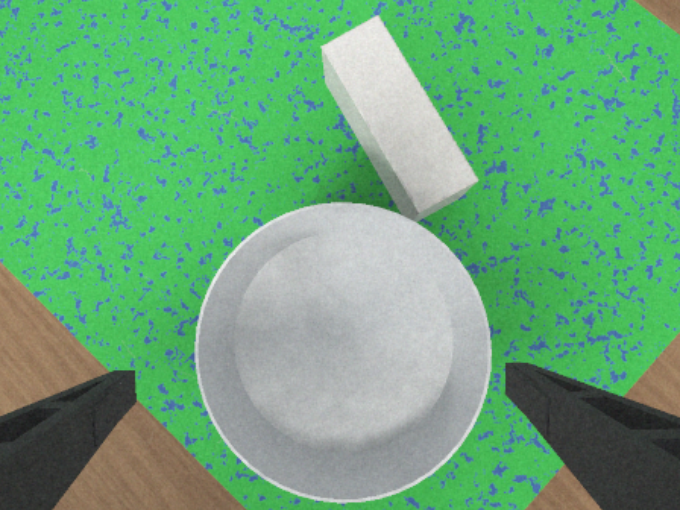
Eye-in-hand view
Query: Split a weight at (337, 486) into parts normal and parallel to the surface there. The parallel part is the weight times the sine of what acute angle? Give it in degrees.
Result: 86
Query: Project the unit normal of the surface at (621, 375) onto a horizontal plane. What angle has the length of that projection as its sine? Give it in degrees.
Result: 0
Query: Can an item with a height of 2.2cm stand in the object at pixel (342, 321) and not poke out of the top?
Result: Yes.
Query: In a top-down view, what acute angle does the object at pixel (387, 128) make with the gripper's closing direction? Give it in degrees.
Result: 62
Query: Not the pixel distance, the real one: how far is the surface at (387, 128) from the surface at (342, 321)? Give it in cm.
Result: 8.6
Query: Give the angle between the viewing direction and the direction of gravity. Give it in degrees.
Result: 6
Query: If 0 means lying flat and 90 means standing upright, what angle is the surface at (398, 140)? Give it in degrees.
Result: 0
